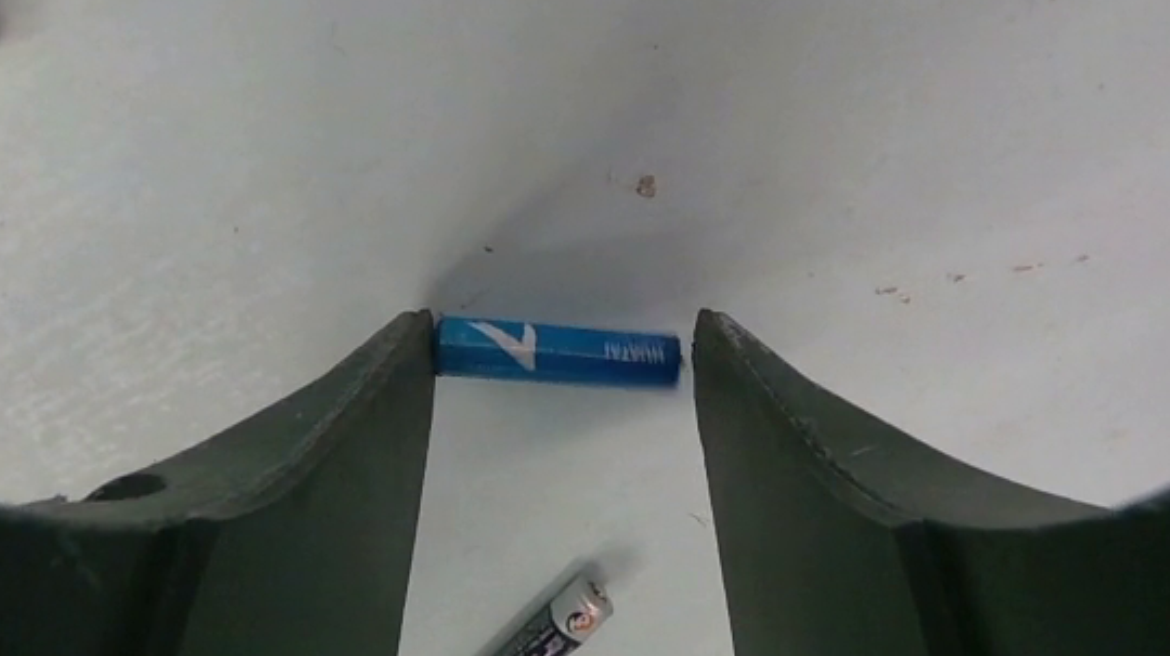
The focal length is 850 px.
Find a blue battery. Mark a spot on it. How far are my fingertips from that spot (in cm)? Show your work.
Where the fingertips would meet: pixel (561, 326), depth ~ 14.9 cm
Blue battery: pixel (503, 349), depth ~ 14.7 cm
Forward = object depth - fingertip depth = 14.7 - 14.9 = -0.2 cm
Right of the fingertips ~ -1.0 cm
Down from the fingertips ~ 0.4 cm
Straight-line distance = sqrt(forward**2 + right**2 + down**2) = sqrt((-0.2)**2 + (-1.0)**2 + 0.4**2) = 1.1 cm
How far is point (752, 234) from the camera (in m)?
0.16
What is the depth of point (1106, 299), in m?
0.18
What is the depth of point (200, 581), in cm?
5.5
